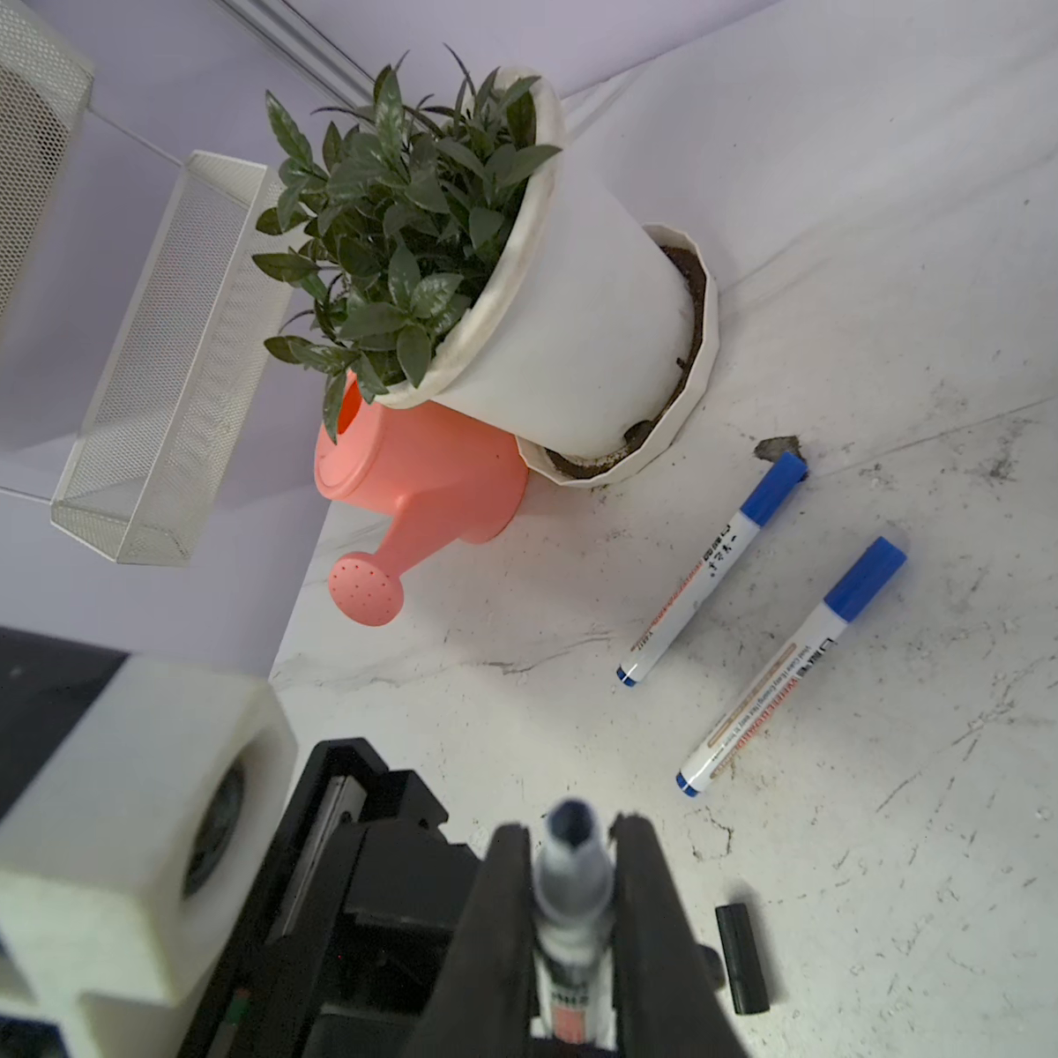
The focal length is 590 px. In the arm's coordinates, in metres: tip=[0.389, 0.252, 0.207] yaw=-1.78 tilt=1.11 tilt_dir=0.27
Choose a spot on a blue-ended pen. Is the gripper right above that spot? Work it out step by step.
Blue-ended pen: at (786, 475)
Going straight down, the gripper lands at: (916, 846)
Error right in the image ≈ -0.017 m
Error up in the image ≈ 0.143 m
Image right, in the arm's axes = (cos(yaw), sin(yaw)) = (cos(-1.78), sin(-1.78)) = (-0.208, -0.978)
Image up, in the arm's axes = (-sin(yaw), cos(yaw)) = (0.978, -0.208)
Move = error right * image right + error up * image up = -0.017 * (-0.208, -0.978) + 0.143 * (0.978, -0.208) = (0.143, -0.013) m
New position = tip + move = (0.389, 0.252) + (0.143, -0.013) = (0.532, 0.239) m
Distance to move = sqrt(0.143^2 + (-0.013)^2) = 0.144 m
Lined up (within 0.02 m)? 0.144 >= 0.02, so no
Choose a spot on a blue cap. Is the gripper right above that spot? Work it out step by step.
Blue cap: at (862, 582)
Going straight down, the gripper lands at: (916, 846)
Error right in the image ≈ 0.006 m (measured parallel to the ground, though from here the point appears left of the landing spot)
Error up in the image ≈ 0.089 m
Image right, in the arm's axes = (cos(yaw), sin(yaw)) = (cos(-1.78), sin(-1.78)) = (-0.208, -0.978)
Image up, in the arm's axes = (-sin(yaw), cos(yaw)) = (0.978, -0.208)
Move = error right * image right + error up * image up = 0.006 * (-0.208, -0.978) + 0.089 * (0.978, -0.208) = (0.086, -0.024) m
New position = tip + move = (0.389, 0.252) + (0.086, -0.024) = (0.475, 0.228) m
Distance to move = sqrt(0.086^2 + (-0.024)^2) = 0.089 m
Lined up (within 0.02 m)? 0.089 >= 0.02, so no
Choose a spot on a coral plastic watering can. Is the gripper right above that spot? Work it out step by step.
Coral plastic watering can: at (421, 465)
Going straight down, the gripper lands at: (916, 846)
Error right in the image ≈ -0.213 m
Error up in the image ≈ 0.194 m
Image right, in the arm's axes = (cos(yaw), sin(yaw)) = (cos(-1.78), sin(-1.78)) = (-0.208, -0.978)
Image up, in the arm's axes = (-sin(yaw), cos(yaw)) = (0.978, -0.208)
Move = error right * image right + error up * image up = -0.213 * (-0.208, -0.978) + 0.194 * (0.978, -0.208) = (0.234, 0.168) m
New position = tip + move = (0.389, 0.252) + (0.234, 0.168) = (0.623, 0.420) m
Distance to move = sqrt(0.234^2 + 0.168^2) = 0.288 m
Lined up (within 0.02 m)? 0.288 >= 0.02, so no
